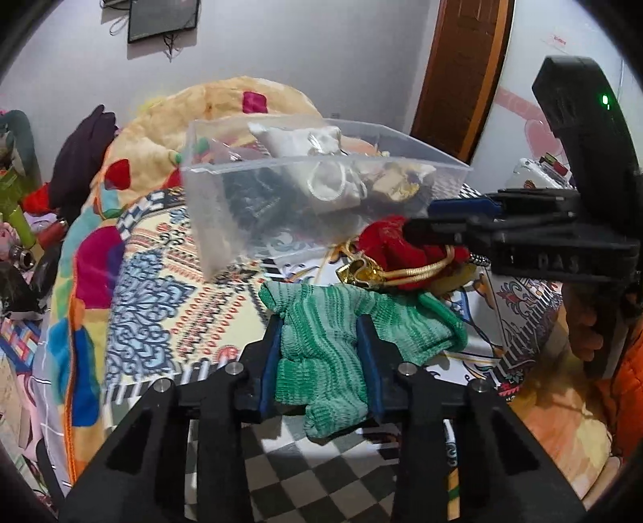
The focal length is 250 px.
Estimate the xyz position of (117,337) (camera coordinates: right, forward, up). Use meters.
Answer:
(-0.125, 0.106, -0.047)

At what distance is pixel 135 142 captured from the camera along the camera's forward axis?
1.599 feet

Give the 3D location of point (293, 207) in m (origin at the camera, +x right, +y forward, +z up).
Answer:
(-0.018, 0.154, 0.033)

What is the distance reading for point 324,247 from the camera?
195 mm

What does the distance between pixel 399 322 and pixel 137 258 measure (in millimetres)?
196

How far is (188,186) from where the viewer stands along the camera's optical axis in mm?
108

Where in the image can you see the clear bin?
[225, 209]

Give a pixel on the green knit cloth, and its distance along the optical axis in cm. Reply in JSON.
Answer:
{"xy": [322, 354], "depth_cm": 9.9}

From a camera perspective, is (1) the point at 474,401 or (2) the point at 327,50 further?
(2) the point at 327,50

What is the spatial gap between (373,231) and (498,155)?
1337mm

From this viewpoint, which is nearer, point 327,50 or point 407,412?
point 407,412

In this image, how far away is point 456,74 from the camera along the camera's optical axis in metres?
1.386

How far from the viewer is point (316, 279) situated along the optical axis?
0.169 m

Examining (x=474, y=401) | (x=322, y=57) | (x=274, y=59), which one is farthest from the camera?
(x=322, y=57)

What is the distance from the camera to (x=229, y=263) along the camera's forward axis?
0.523ft

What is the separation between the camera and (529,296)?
180mm

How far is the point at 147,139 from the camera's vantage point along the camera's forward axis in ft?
1.674

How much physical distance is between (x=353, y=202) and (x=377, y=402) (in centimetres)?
13.7

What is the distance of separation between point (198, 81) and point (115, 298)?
60.83 inches
